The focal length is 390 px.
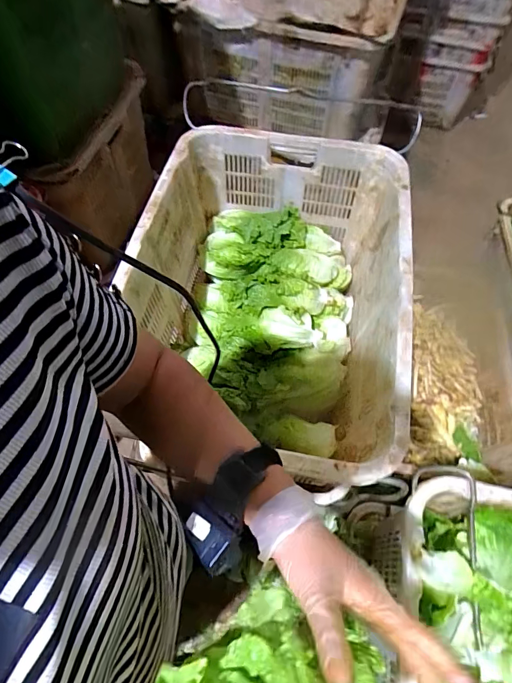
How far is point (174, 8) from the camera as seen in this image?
3.422 feet

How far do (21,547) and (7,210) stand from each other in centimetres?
16.8

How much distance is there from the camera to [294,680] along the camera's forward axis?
24.4 cm

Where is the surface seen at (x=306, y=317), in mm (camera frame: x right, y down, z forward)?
(113, -55, 877)

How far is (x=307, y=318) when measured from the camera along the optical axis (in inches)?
34.81

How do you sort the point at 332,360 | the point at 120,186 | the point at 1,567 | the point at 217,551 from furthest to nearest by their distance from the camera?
the point at 120,186, the point at 332,360, the point at 217,551, the point at 1,567

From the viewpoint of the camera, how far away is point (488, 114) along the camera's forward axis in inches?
90.44

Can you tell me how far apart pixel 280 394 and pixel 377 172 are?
517 millimetres

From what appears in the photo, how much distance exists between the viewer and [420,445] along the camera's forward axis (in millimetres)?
1106

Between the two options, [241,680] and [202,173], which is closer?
[241,680]

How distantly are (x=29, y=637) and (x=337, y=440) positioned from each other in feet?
1.919

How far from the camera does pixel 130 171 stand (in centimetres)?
100.9

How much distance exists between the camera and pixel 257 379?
0.842 metres

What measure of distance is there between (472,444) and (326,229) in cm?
74.4

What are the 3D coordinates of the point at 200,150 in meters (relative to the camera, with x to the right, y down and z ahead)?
(-0.119, -0.412, 0.842)

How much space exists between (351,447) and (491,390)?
0.702m

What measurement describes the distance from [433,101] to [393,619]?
8.164ft

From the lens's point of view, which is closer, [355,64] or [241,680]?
[241,680]

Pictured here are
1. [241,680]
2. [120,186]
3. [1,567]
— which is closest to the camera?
[1,567]

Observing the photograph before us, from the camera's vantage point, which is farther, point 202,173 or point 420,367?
point 420,367

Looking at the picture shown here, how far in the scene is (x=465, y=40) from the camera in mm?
1924

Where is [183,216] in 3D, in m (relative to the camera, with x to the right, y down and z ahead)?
(-0.157, -0.268, 0.838)

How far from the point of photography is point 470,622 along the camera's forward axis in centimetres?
57.2
